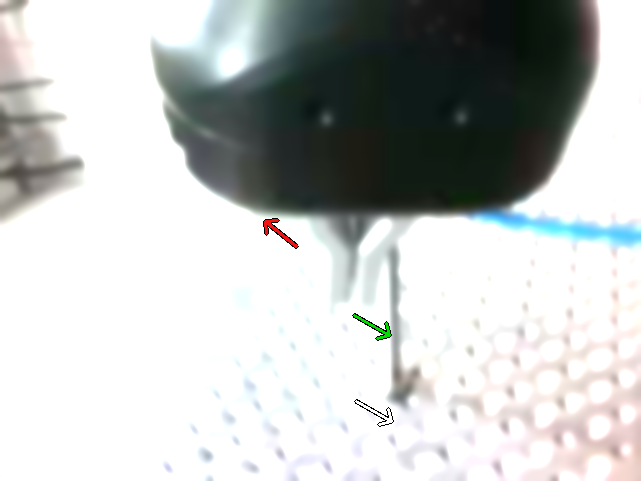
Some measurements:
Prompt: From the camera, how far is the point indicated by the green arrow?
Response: Approximately 0.25 m

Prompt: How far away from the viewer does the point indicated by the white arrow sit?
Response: Approximately 0.25 m

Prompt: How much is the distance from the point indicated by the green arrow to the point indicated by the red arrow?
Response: Approximately 0.17 m

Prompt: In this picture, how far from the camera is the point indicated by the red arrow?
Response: Approximately 0.40 m

